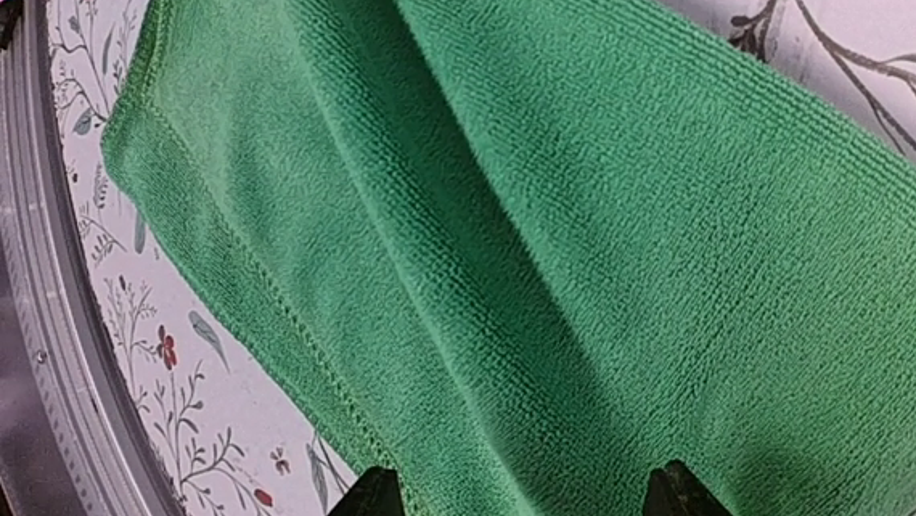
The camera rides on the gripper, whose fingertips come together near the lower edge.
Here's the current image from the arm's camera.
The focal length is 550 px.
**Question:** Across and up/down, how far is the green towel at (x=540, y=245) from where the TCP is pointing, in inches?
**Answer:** 0.2 inches right and 1.2 inches up

